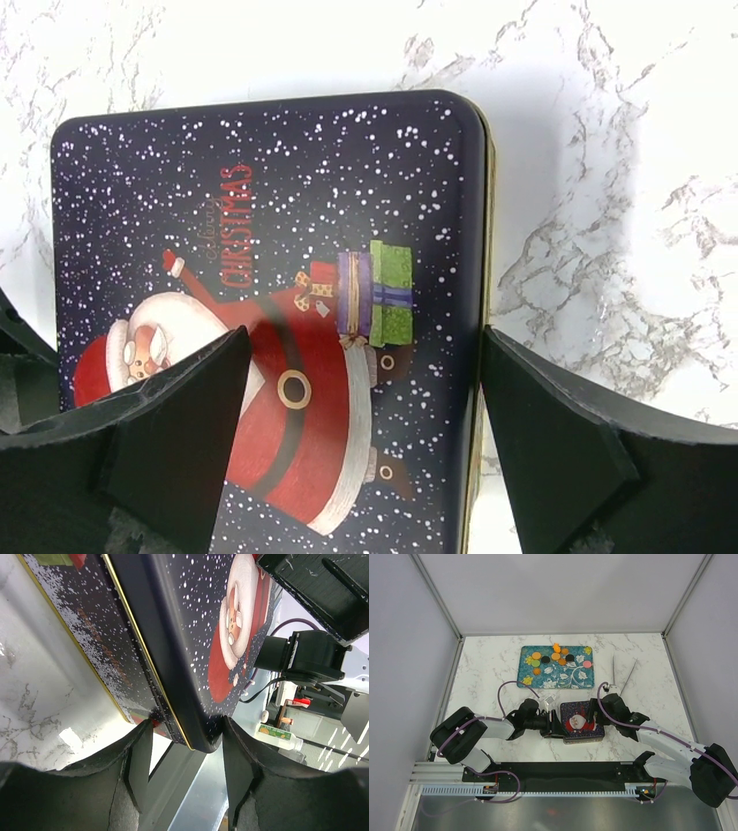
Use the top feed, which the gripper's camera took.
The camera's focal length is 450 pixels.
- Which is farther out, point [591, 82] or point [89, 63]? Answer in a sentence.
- Of point [591, 82] and point [89, 63], the one farther from the camera is point [89, 63].
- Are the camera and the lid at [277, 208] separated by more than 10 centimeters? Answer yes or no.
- yes
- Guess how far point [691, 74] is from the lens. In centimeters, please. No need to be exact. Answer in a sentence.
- From the lens, point [691, 74] is about 15 centimeters away.
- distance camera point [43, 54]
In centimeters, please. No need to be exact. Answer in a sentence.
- Point [43, 54] appears at a camera distance of 26 centimeters.
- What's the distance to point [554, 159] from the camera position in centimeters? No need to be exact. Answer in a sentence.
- In this image, the depth of point [554, 159] is roughly 17 centimeters.
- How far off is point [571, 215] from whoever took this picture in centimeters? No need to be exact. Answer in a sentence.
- Point [571, 215] is at a depth of 17 centimeters.
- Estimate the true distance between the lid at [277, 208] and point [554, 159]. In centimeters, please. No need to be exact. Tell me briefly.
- Straight-line distance, the lid at [277, 208] to point [554, 159]: 11 centimeters.
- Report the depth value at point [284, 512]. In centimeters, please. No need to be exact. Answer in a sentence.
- Looking through the camera, point [284, 512] is about 16 centimeters away.
